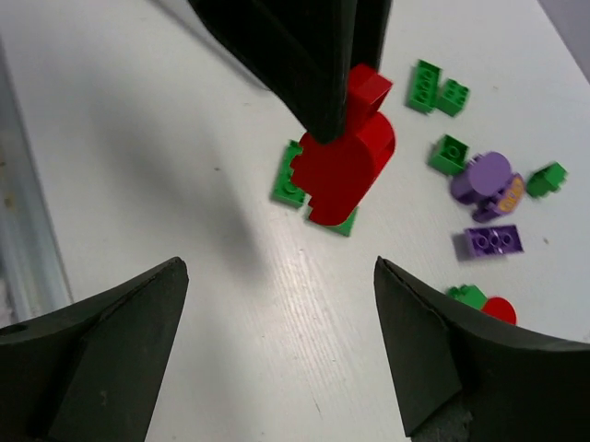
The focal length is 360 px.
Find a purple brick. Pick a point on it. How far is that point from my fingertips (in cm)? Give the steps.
Where the fingertips would meet: at (279, 266), depth ≈ 14.9 cm
Purple brick: at (501, 239), depth ≈ 37.9 cm
Forward = object depth − fingertip depth = 37.9 − 14.9 = 23.0 cm
Right of the fingertips ≈ 22.4 cm
Down from the fingertips ≈ -0.2 cm
Distance = √(forward² + right² + down²) = √(23.0² + 22.4² + (-0.2)²) = 32.1 cm
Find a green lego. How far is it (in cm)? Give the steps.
Position in the image: (449, 154)
Edge pixels: (442, 172), (458, 141)
Apparent span = √((458 − 442)² + (172 − 141)²) = 35 px
Physical span ≈ 3.9 cm
Distance from the camera = focal length × physical span ÷ apparent span = 360 × 3.9 ÷ 35 = 40.1 cm
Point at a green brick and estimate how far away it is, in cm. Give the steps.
Position in the image: (454, 96)
Edge pixels: (444, 111), (460, 85)
Apparent span = √((460 − 444)² + (111 − 85)²) = 31 px
Physical span ≈ 3.5 cm
Distance from the camera = focal length × physical span ÷ apparent span = 360 × 3.5 ÷ 31 = 40.6 cm
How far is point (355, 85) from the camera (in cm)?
16.1
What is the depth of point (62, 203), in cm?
31.1
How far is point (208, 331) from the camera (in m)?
0.31
